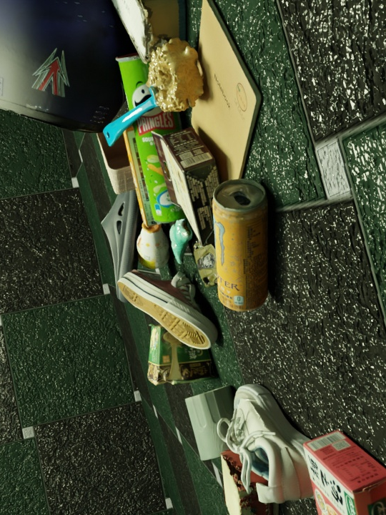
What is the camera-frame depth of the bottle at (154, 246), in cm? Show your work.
Edges: (156, 224), (156, 269)
Real size parallel to the image plane: about 8.5 cm
Size in the image = 269 - 224 = 45 px
Focal length: about 660 px
Distance from the camera = focal length * real size / size in the image = 660 * 8.5 / 45 = 124.7 cm
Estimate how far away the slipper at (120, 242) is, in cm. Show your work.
Edges: (127, 192), (117, 281)
Real size parallel to the image plane: about 17.8 cm
Size in the image = sqrt((127 - 117)^2 + (281 - 192)^2) = 90 px
Distance from the camera = focal length * real size / size in the image = 660 * 17.8 / 90 = 130.5 cm
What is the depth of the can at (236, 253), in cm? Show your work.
Edges: (239, 179), (240, 311)
Real size parallel to the image plane: about 14.4 cm
Size in the image = sqrt((240 - 239)^2 + (311 - 179)^2) = 132 px
Distance from the camera = focal length * real size / size in the image = 660 * 14.4 / 132 = 72.0 cm
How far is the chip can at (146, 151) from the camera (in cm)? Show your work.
Edges: (136, 55), (156, 223)
Real size parallel to the image plane: about 23.8 cm
Size in the image = sqrt((156 - 136)^2 + (223 - 55)^2) = 169 px
Distance from the camera = focal length * real size / size in the image = 660 * 23.8 / 169 = 92.9 cm
